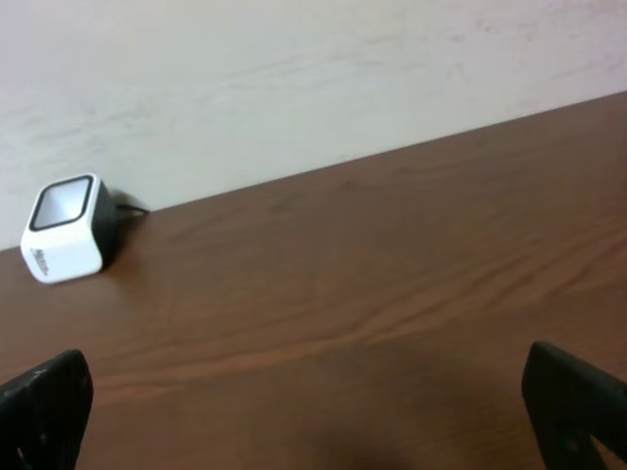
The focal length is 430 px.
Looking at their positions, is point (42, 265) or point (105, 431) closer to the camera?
point (105, 431)

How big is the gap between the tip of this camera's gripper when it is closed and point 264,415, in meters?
0.206

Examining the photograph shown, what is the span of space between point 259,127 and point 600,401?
1.727 ft

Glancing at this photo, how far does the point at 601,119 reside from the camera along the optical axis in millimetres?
544

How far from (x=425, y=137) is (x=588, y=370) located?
21.67 inches

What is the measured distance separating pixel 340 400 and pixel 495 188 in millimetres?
299

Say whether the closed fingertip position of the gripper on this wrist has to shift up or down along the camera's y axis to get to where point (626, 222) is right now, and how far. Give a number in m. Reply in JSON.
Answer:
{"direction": "up", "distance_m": 0.045}

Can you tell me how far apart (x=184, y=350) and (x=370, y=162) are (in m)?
0.357

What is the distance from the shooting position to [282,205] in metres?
0.532

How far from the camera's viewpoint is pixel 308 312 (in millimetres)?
356

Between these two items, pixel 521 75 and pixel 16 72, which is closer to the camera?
pixel 16 72

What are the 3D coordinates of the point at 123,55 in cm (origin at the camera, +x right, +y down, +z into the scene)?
(-22.5, -21.3, 49.1)

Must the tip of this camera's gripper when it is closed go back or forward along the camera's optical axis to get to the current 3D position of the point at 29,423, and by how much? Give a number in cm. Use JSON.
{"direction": "back", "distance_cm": 2.3}

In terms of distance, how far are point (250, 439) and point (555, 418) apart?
0.222 meters

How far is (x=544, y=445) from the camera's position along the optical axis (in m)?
0.090

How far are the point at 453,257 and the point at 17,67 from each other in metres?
0.530

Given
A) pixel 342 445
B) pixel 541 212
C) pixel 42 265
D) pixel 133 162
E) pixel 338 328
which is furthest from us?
pixel 133 162

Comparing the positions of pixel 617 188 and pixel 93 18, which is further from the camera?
pixel 93 18

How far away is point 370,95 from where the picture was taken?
55.5 cm

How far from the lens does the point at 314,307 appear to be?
1.185ft

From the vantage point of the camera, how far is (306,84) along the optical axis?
536mm

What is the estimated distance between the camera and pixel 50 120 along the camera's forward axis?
51.8cm

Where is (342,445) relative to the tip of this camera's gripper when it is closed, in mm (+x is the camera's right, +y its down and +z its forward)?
(20, 91, 157)

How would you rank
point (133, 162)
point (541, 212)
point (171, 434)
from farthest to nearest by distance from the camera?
point (133, 162), point (541, 212), point (171, 434)

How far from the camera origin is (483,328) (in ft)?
1.000

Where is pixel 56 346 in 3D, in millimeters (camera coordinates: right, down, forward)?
(-240, 105, 387)

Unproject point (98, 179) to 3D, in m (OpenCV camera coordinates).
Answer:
(-0.271, -0.070, 0.523)
